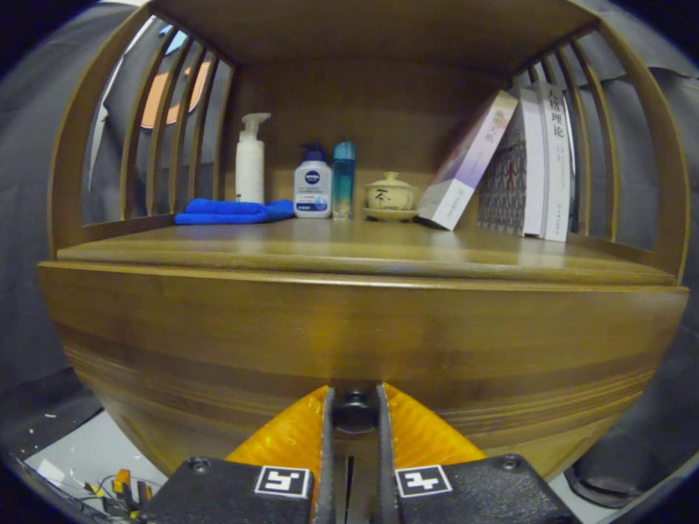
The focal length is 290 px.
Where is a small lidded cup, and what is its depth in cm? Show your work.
Pixel: (390, 195)
Opposite edges: (365, 194), (415, 198)
Size in the image = sqrt((415 - 365)**2 + (198 - 194)**2) = 50 px
True size ~ 7.8 cm
Distance = focal length * true size / size in the image = 290 * 7.8 / 50 = 45.2 cm
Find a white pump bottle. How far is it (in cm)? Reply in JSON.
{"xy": [250, 160], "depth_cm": 41.8}
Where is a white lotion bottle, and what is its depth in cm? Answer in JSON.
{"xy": [313, 184], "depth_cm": 44.8}
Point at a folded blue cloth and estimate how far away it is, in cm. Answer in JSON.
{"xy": [233, 211], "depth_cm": 34.4}
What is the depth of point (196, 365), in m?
0.129
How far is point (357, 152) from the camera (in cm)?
49.7
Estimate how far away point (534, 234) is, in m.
0.323
